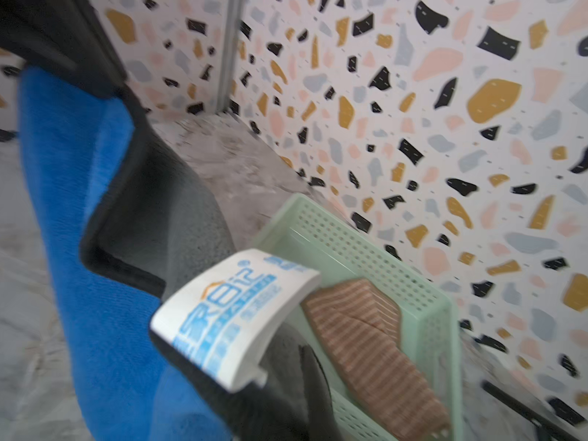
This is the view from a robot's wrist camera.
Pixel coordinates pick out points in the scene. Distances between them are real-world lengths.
Tell me how far it is between point column 264, row 364 and point column 30, row 420. Answer: 32.8 cm
Estimate the distance from the camera to point column 387, row 172. Answer: 52.5 cm
Judging from the image, how far is point column 71, row 106 from point column 538, row 274? Answer: 62.8 cm
Guess how far point column 264, row 364 is from the lens. Answer: 7.7 cm
What's the distance to point column 517, row 189 from the camera position? Answer: 40.3 cm
Which one is deeper in the image, point column 71, row 106 or point column 292, row 228? Answer: point column 292, row 228
Can you tell how far point column 30, row 420 is from the camera? Answer: 24.0 cm
